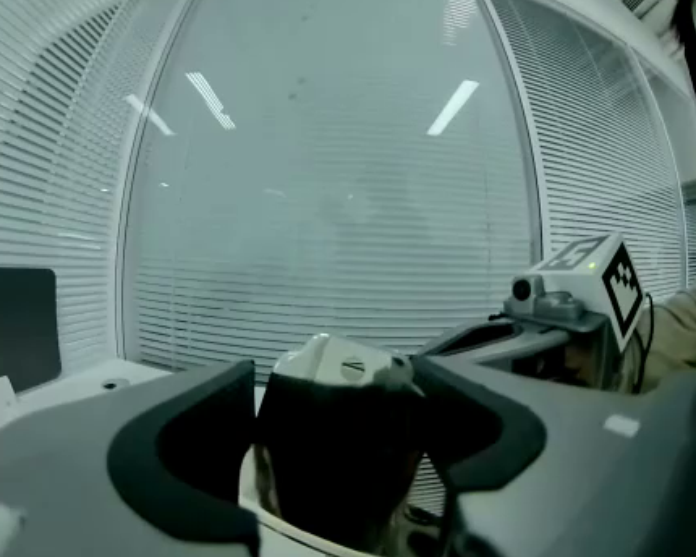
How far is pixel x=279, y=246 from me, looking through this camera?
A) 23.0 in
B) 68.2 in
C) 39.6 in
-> A
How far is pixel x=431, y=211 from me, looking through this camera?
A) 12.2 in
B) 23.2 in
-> B
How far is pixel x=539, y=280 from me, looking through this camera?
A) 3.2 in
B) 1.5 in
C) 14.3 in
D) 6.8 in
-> D
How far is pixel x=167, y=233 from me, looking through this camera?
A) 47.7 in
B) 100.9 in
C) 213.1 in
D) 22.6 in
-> D
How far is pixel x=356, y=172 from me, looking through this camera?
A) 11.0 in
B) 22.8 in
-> B
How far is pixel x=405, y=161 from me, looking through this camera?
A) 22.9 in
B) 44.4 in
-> A
